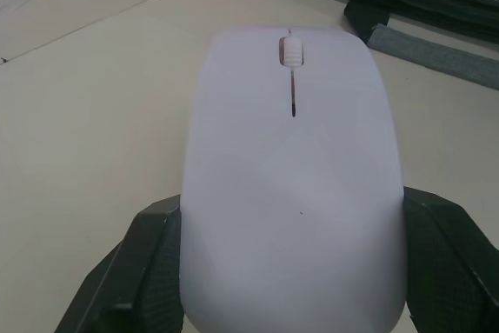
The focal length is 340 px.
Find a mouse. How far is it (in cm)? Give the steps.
Location: (294, 256)
Opposite edges: (182, 193), (402, 193)
Apparent size = 402 - 182 = 220 px
Physical size ≈ 5.5 cm
Distance = focal length · physical size / apparent size = 340 · 5.5 / 220 = 8.5 cm
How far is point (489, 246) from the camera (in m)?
0.06
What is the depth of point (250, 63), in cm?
10.6
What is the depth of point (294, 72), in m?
0.10
